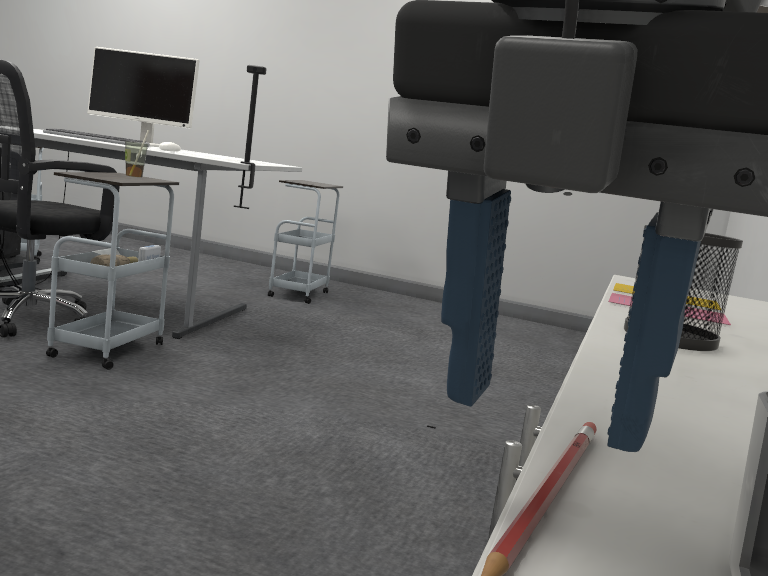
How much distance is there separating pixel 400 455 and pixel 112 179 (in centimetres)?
134.0

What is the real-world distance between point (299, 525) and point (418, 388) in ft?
3.88

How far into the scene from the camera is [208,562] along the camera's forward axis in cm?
146.7

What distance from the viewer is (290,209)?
16.023ft

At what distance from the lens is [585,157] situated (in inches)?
6.91

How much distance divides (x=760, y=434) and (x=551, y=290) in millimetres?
4206

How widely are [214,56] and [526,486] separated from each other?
16.683 ft

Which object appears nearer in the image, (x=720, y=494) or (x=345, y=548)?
(x=720, y=494)

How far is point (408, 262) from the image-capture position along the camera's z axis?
4637 millimetres

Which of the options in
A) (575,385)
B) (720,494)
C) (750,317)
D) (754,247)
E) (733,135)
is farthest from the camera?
(754,247)

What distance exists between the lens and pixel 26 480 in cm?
168.7

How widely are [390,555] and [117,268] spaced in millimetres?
1445

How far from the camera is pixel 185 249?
17.057 ft

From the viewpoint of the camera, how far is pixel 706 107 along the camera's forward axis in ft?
0.59

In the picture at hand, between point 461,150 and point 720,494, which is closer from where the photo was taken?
point 461,150

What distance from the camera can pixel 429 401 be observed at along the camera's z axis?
2.65 m

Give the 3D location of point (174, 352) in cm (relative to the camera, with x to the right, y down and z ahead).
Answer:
(-81.5, 25.1, 280.0)

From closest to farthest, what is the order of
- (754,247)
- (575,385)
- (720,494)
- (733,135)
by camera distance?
1. (733,135)
2. (720,494)
3. (575,385)
4. (754,247)

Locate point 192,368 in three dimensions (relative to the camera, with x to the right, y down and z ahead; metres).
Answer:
(-0.703, 0.296, 2.643)

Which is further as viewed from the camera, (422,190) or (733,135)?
(422,190)

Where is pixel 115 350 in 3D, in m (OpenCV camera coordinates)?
(-1.016, 0.237, 2.723)

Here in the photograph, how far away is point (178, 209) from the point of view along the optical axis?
5.20 metres

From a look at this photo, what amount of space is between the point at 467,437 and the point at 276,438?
632 millimetres
